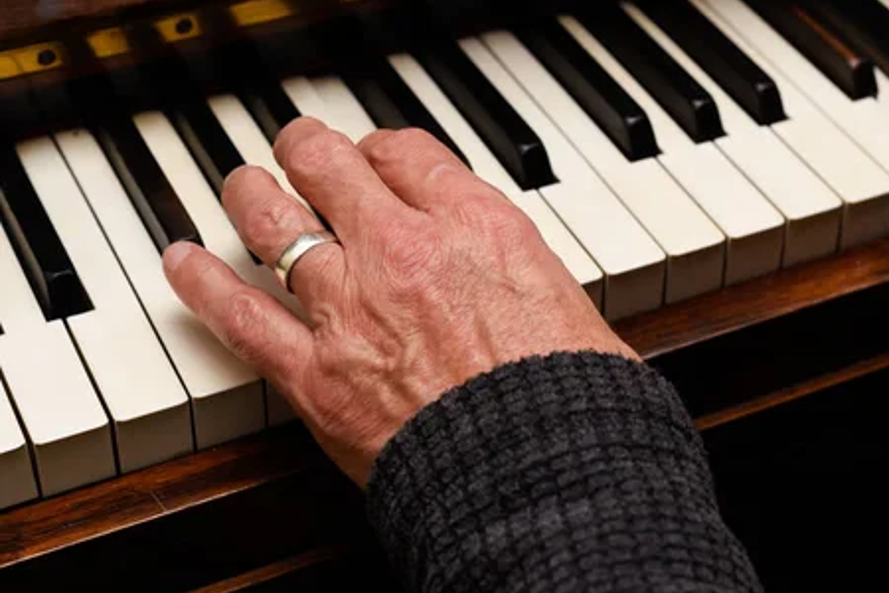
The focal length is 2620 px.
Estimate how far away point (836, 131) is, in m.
0.824
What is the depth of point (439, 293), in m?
0.709
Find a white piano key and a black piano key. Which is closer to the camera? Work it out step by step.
White piano key: at (111, 327), depth ≈ 72.7 cm
Black piano key: at (856, 14), depth ≈ 88.2 cm
Depths: 72.7 < 88.2
Answer: white piano key
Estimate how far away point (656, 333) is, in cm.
77.1
